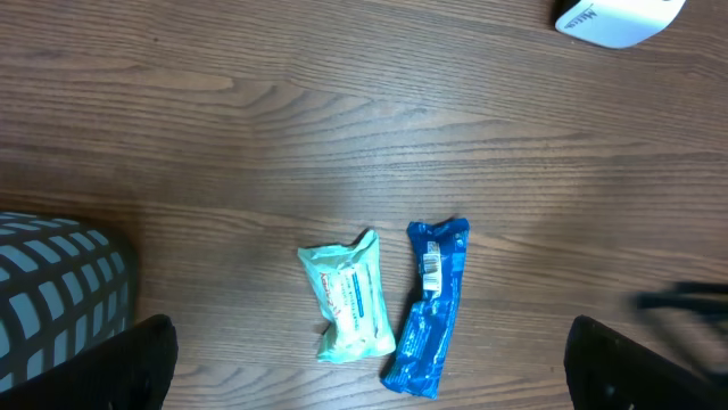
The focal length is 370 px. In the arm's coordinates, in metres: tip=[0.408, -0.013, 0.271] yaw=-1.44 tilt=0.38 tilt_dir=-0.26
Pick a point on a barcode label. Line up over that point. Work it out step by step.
Barcode label: at (430, 257)
Where the gripper would land: (322, 210)
Error right in the picture ≈ 0.104 m
Error up in the picture ≈ -0.044 m
Picture right, in the arm's axes = (cos(yaw), sin(yaw)) = (cos(-1.44), sin(-1.44)) = (0.130, -0.991)
Picture up, in the arm's axes = (-sin(yaw), cos(yaw)) = (0.991, 0.130)
Move = error right × picture right + error up × picture up = 0.104 × (0.130, -0.991) + (-0.044) × (0.991, 0.130) = (-0.030, -0.109) m
Goal = tip + move = (0.408, -0.013) + (-0.030, -0.109) = (0.378, -0.122) m
Distance to move = √((-0.030)² + (-0.109)²) = 0.113 m
Lined up already (within 0.02 m)? 0.113 ≥ 0.02, so no
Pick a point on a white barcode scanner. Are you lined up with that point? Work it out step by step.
White barcode scanner: at (612, 23)
Where the gripper would land: (322, 210)
Error right in the picture ≈ 0.266 m
Error up in the picture ≈ 0.180 m
Picture right, in the arm's axes = (cos(yaw), sin(yaw)) = (cos(-1.44), sin(-1.44)) = (0.130, -0.991)
Picture up, in the arm's axes = (-sin(yaw), cos(yaw)) = (0.991, 0.130)
Move = error right × picture right + error up × picture up = 0.266 × (0.130, -0.991) + 0.180 × (0.991, 0.130) = (0.213, -0.240) m
Goal = tip + move = (0.408, -0.013) + (0.213, -0.240) = (0.621, -0.253) m
Distance to move = √(0.213² + (-0.240)²) = 0.321 m
Lined up (within 0.02 m)? 0.321 ≥ 0.02, so no
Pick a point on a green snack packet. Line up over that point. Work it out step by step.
Green snack packet: at (342, 267)
Where the gripper would land: (322, 210)
Error right in the picture ≈ 0.019 m
Error up in the picture ≈ -0.051 m
Picture right, in the arm's axes = (cos(yaw), sin(yaw)) = (cos(-1.44), sin(-1.44)) = (0.130, -0.991)
Picture up, in the arm's axes = (-sin(yaw), cos(yaw)) = (0.991, 0.130)
Move = error right × picture right + error up × picture up = 0.019 × (0.130, -0.991) + (-0.051) × (0.991, 0.130) = (-0.048, -0.025) m
Goal = tip + move = (0.408, -0.013) + (-0.048, -0.025) = (0.360, -0.038) m
Distance to move = √((-0.048)² + (-0.025)²) = 0.054 m
Lined up already (within 0.02 m)? 0.054 ≥ 0.02, so no
